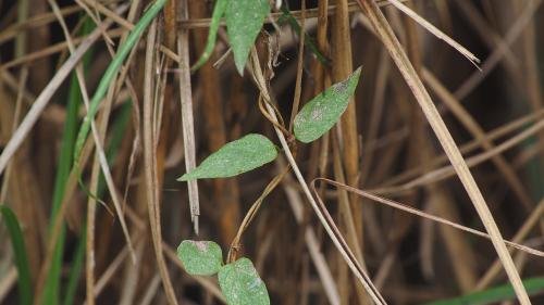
distance camera to the pair of opposite leaves seen at [266, 149]: 21.6 inches
which farther the spot at pixel [349, 127] vs the spot at pixel [236, 5]: the spot at pixel [349, 127]
the leaf with spotted surface seen at [235, 159] distance from lens: 21.5 inches
the spot at pixel [190, 256] distance from viewpoint: 22.1 inches
the spot at pixel [172, 13] depth estimate: 25.7 inches
